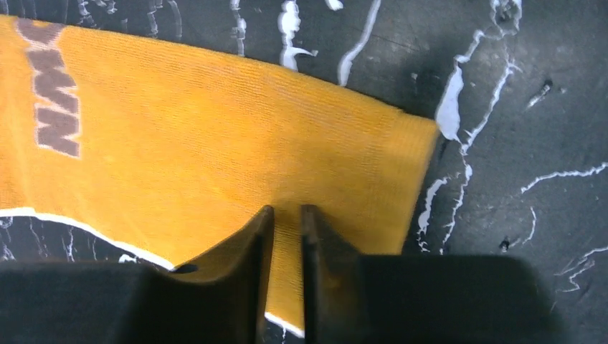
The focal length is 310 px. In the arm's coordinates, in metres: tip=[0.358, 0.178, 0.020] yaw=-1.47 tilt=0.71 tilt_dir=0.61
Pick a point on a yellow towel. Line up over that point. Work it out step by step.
Yellow towel: pixel (165, 135)
Spot straight below the gripper: (288, 209)
Error right in the picture ≈ -0.072 m
Error up in the picture ≈ 0.032 m
Picture right, in the arm's axes = (cos(yaw), sin(yaw)) = (cos(-1.47), sin(-1.47)) = (0.101, -0.995)
Picture up, in the arm's axes = (-sin(yaw), cos(yaw)) = (0.995, 0.101)
Move = error right × picture right + error up × picture up = -0.072 × (0.101, -0.995) + 0.032 × (0.995, 0.101) = (0.025, 0.075) m
Target = tip + move = (0.358, 0.178) + (0.025, 0.075) = (0.383, 0.253) m
Length of the move = √(0.025² + 0.075²) = 0.079 m
Lined up to begin with (within 0.02 m)? 0.079 ≥ 0.02, so no
